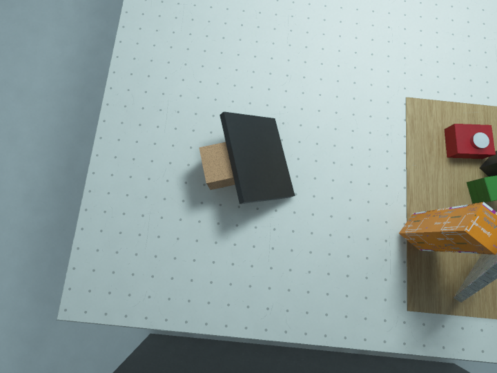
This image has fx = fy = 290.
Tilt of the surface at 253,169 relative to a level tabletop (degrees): 37°
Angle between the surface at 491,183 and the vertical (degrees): 90°
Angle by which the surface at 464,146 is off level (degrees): 0°
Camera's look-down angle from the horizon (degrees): 79°
